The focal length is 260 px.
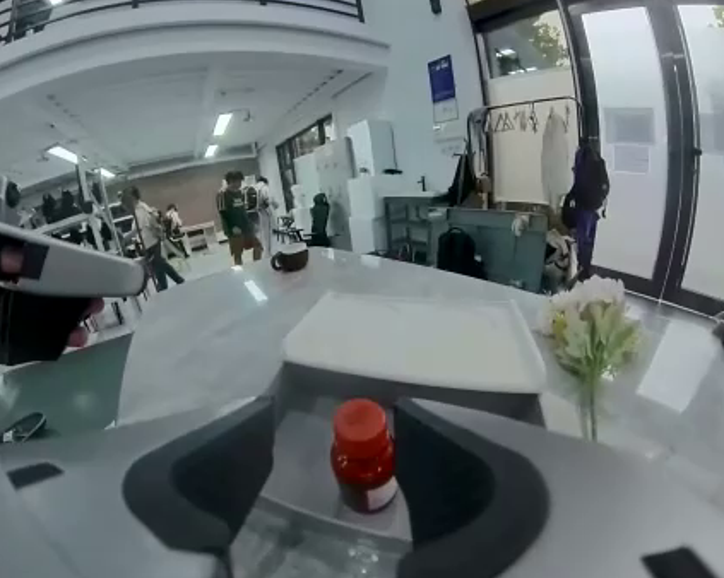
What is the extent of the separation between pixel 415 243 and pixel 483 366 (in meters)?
2.942

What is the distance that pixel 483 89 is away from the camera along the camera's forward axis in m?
2.113

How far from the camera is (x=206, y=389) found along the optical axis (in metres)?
0.297

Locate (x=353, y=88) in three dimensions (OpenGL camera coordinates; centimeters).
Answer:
(-5.3, 286.9, -309.5)

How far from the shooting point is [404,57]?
2.311 meters

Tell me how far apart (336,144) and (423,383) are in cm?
366.7

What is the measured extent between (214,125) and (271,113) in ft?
4.143

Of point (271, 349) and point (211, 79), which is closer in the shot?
point (271, 349)

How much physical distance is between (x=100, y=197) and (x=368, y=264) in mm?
2937

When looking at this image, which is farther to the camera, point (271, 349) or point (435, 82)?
point (435, 82)

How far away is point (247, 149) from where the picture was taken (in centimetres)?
533.6

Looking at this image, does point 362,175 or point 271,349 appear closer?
point 271,349

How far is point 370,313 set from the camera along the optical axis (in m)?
0.316

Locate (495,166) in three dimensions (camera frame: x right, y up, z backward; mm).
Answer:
(1396, 1223, -2376)

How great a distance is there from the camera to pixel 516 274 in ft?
6.458

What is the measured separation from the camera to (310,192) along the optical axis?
505.0 cm

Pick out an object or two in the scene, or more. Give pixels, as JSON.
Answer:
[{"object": "bottle", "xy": [365, 457]}]

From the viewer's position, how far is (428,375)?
21.6cm
